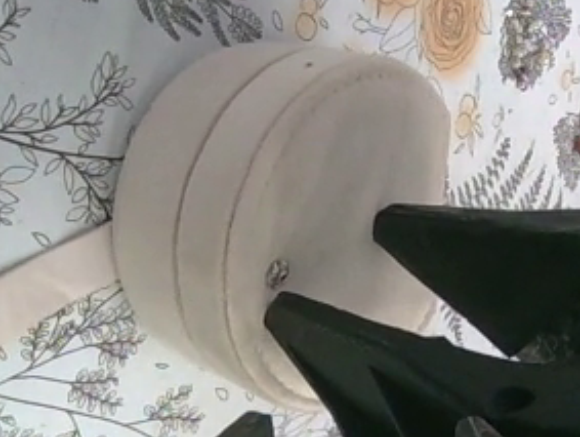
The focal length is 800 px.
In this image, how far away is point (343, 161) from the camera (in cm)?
20.7

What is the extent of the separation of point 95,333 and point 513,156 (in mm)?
212

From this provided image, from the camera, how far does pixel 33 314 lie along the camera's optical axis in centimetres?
21.6

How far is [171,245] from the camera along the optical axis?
0.662 feet

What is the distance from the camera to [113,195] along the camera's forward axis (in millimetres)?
225

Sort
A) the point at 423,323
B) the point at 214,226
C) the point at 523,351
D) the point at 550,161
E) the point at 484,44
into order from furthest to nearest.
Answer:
the point at 550,161
the point at 484,44
the point at 423,323
the point at 523,351
the point at 214,226

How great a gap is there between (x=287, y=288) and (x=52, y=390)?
75mm

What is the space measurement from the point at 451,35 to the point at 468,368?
18.8 centimetres

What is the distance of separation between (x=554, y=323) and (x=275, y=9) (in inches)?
4.89

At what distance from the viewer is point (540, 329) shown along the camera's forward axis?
20.3cm

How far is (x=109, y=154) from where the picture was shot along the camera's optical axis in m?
0.222

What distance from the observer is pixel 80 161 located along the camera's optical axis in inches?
8.52

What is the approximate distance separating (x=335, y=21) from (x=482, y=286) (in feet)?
0.346

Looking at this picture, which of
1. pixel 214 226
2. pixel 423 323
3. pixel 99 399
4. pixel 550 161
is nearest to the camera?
pixel 214 226

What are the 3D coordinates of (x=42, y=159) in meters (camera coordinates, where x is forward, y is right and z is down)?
(0.209, -0.061, -0.014)

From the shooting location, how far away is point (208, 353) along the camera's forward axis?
0.680ft

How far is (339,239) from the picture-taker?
0.214 metres

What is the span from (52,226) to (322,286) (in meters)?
0.071

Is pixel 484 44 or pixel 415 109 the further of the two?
pixel 484 44

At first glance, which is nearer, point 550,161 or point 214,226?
point 214,226

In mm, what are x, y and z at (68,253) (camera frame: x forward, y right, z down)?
(219, -58, 10)

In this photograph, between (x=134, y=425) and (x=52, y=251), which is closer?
(x=52, y=251)

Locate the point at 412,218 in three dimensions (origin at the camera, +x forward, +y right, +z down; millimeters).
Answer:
(215, 33, 0)
